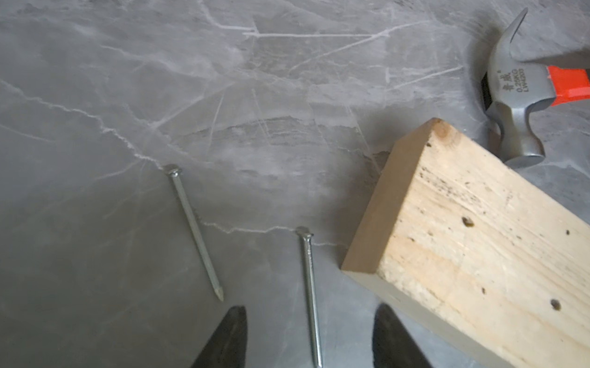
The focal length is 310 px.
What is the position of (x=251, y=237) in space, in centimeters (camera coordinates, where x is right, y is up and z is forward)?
(-2.1, -2.3, 15.7)

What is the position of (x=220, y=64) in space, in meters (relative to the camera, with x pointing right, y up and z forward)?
(-0.041, 0.062, 0.170)

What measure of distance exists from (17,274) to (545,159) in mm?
300

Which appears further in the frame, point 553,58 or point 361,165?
point 553,58

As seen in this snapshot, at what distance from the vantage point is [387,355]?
82 millimetres

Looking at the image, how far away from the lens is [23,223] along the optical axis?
0.137 m

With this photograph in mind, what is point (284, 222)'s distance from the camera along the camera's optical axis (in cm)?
16.1

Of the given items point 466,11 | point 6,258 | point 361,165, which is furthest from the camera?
point 466,11

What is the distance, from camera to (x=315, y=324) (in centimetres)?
15.4

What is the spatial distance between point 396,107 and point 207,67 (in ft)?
0.379

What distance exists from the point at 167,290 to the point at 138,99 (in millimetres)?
86

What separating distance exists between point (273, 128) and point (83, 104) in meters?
0.091

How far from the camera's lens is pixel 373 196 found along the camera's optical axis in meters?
0.170

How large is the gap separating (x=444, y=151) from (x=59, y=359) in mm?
179

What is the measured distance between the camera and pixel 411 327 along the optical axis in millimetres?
166

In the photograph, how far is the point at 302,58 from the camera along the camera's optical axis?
18.3 cm

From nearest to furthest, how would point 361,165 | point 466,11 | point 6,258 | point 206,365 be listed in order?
1. point 206,365
2. point 6,258
3. point 361,165
4. point 466,11

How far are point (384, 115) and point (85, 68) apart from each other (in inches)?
6.40

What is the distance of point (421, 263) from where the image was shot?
13.1 cm

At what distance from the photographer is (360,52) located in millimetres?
195

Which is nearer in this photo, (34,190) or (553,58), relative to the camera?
(34,190)

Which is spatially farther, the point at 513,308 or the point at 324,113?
the point at 324,113

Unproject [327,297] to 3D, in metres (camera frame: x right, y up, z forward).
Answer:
(0.016, -0.051, 0.159)
